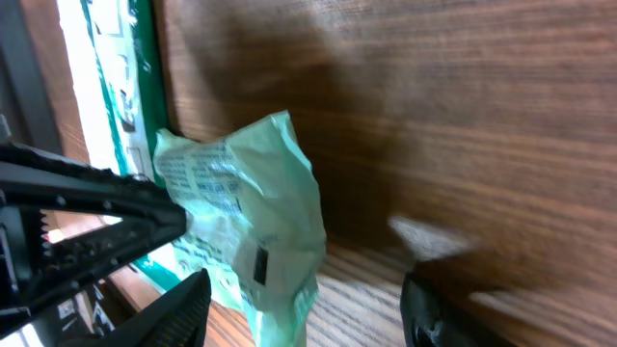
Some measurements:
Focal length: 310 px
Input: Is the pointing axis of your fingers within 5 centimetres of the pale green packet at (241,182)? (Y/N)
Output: Y
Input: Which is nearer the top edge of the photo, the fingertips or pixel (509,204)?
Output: pixel (509,204)
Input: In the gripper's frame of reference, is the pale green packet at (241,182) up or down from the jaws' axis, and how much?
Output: 3.0 centimetres up
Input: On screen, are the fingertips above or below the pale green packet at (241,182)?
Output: below
